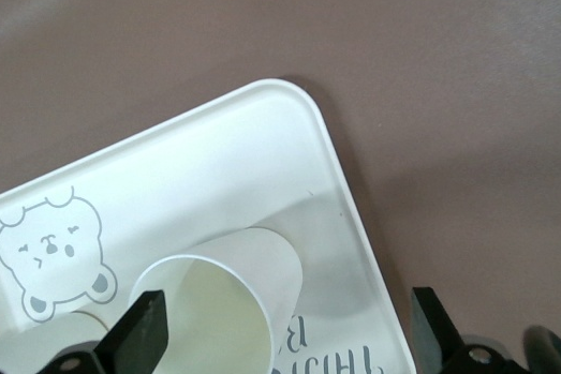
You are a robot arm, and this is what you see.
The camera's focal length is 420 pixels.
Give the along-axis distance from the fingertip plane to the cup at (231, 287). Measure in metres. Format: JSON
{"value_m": 0.093}
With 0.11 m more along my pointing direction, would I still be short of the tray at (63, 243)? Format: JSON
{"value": true}
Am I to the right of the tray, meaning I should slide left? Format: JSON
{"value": true}
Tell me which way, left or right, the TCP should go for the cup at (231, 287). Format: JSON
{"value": "left"}
